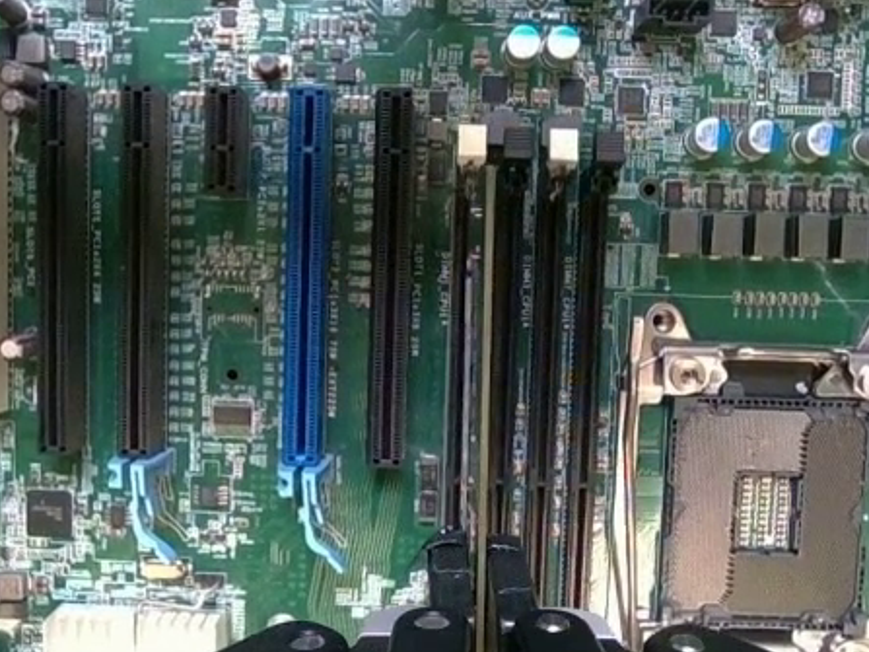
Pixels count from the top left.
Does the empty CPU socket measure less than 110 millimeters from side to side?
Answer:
Yes.
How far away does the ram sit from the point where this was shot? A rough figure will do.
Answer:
It's roughly 187 millimeters from the lens.
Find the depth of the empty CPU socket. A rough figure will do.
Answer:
Roughly 190 millimeters from the viewpoint.
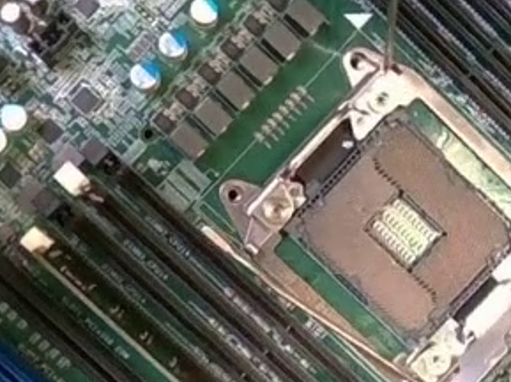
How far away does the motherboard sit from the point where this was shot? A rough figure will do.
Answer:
It's roughly 214 millimeters from the lens.
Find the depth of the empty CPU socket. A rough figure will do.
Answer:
Roughly 218 millimeters from the viewpoint.
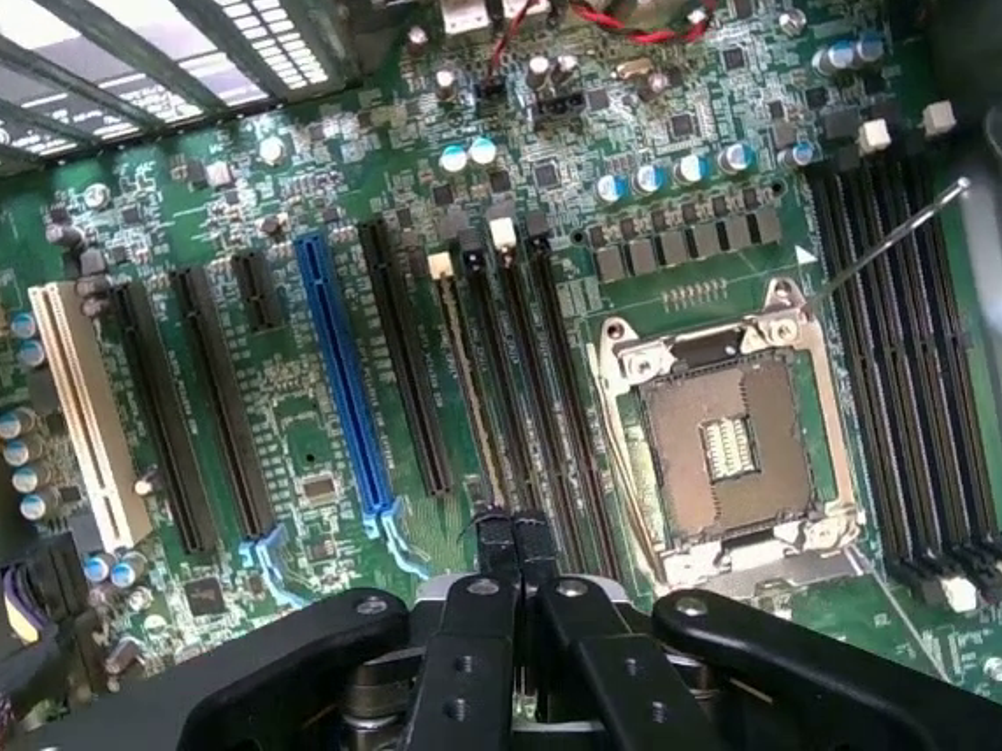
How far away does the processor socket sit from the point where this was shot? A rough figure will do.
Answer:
It's roughly 227 millimeters from the lens.
